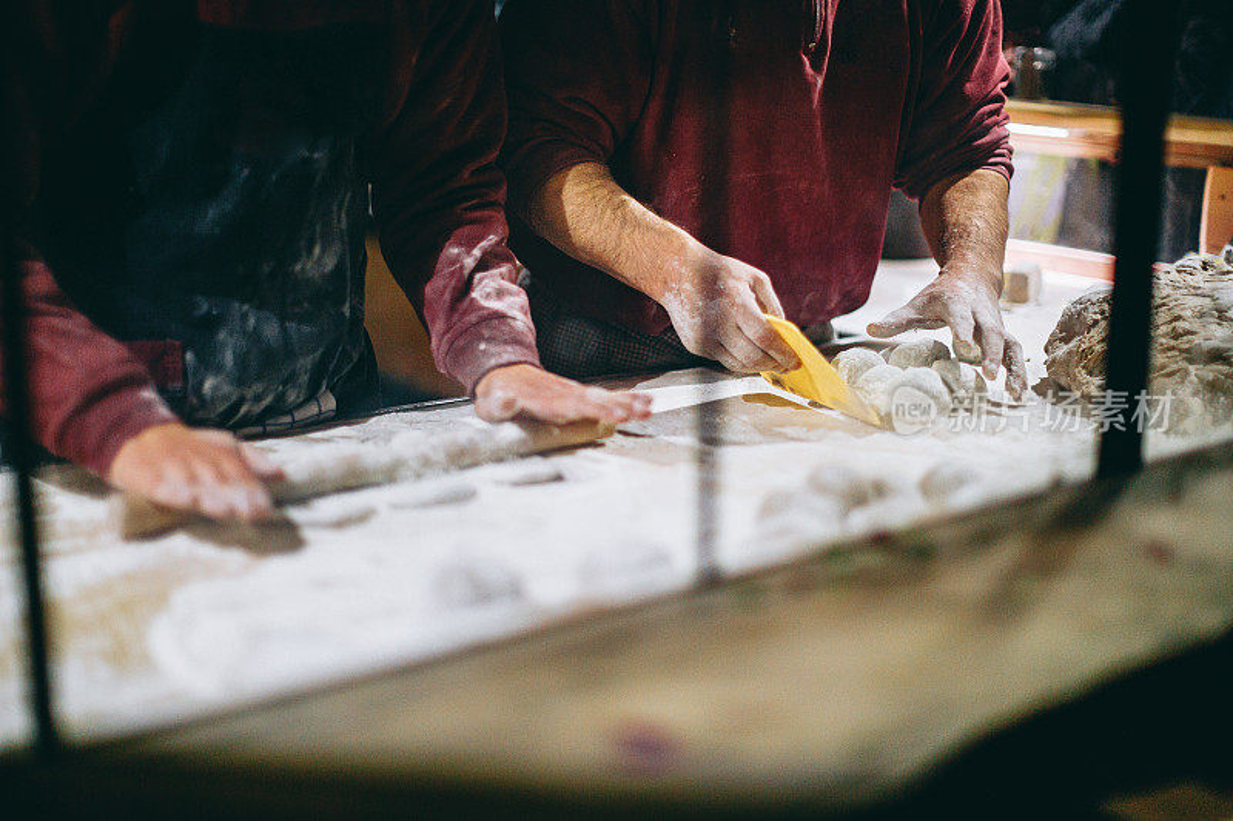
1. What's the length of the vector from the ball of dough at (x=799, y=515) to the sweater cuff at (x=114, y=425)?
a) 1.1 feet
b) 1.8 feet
b) 1.8 feet
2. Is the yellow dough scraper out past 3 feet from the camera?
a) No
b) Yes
b) Yes
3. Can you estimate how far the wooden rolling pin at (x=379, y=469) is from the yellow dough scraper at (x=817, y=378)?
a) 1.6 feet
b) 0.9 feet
a) 1.6 feet
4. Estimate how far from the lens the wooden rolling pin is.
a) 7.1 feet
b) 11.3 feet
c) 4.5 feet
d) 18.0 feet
c) 4.5 feet
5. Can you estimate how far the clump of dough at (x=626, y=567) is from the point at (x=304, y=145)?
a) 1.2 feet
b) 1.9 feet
b) 1.9 feet
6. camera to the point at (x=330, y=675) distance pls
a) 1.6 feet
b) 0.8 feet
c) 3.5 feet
c) 3.5 feet
